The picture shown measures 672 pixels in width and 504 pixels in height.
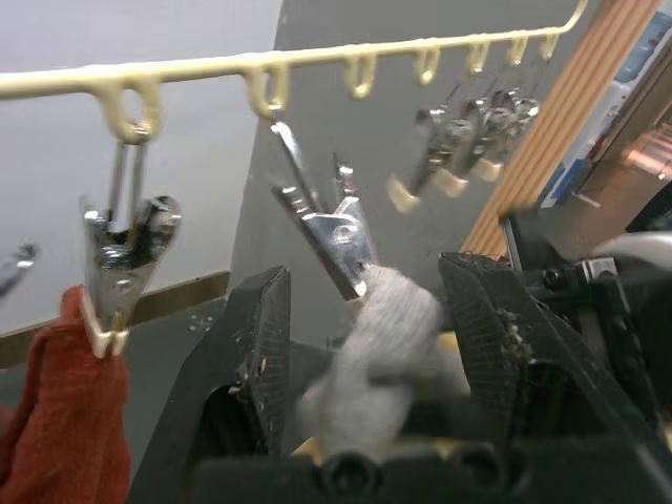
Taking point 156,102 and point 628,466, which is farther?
point 156,102

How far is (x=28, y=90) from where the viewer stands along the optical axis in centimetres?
9.8

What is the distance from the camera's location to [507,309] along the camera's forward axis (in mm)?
75

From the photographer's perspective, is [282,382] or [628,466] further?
[282,382]

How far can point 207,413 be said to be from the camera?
0.209 feet

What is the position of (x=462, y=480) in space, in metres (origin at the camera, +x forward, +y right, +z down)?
(0.052, 0.016, 0.030)

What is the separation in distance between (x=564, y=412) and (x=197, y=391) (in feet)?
0.196

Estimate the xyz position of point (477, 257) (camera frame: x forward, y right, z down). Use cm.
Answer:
(10.2, 3.5, 0.3)

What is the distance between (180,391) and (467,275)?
62mm

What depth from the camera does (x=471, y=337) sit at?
0.286 ft

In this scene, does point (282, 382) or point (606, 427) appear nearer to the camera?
point (606, 427)

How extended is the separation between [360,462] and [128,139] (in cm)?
10.5

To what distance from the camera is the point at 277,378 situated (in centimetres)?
8.4

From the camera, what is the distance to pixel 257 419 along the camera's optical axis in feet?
0.224

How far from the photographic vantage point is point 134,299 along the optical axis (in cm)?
16.9

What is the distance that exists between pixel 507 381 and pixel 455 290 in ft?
0.107

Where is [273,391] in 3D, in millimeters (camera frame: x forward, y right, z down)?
(80, -12, 28)

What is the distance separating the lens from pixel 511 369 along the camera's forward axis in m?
0.070

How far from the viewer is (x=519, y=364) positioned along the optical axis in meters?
0.067

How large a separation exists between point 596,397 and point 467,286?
3.3cm
